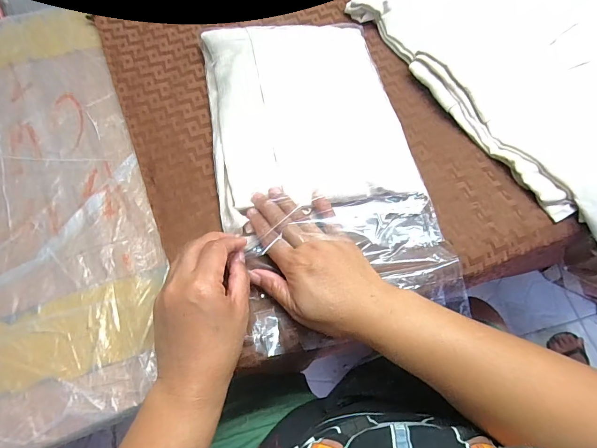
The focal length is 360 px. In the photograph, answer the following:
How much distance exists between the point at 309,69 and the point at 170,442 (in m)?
0.378

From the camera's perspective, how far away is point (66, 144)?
38.1 cm

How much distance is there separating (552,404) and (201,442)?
23.4cm

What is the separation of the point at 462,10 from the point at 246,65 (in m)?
0.370

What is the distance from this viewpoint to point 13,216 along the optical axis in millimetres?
348

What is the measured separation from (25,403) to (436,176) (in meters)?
0.428

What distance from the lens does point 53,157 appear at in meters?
0.375

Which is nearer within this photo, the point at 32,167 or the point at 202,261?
the point at 202,261

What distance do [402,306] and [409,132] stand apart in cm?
22.8

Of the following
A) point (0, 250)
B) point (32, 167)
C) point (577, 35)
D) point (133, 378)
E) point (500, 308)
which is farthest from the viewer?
point (500, 308)

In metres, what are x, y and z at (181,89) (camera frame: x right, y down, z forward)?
(-0.137, -0.157, 0.418)

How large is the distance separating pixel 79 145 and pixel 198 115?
129mm

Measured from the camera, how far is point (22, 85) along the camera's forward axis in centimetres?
40.2

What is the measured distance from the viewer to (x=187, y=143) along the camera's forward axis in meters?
0.389

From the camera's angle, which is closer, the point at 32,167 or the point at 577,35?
the point at 32,167

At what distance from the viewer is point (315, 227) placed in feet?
1.069

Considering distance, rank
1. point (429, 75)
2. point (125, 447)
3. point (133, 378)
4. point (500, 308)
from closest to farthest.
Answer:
point (125, 447)
point (133, 378)
point (429, 75)
point (500, 308)

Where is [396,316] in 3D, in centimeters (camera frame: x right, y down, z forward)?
(7.5, 7.1, 27.2)

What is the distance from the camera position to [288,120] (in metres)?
0.377

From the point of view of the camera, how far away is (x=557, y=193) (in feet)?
1.219

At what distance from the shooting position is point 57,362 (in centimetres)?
29.3

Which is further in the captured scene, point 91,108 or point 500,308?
point 500,308

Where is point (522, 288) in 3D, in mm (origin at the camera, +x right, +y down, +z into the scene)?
(679, 196, 1080)
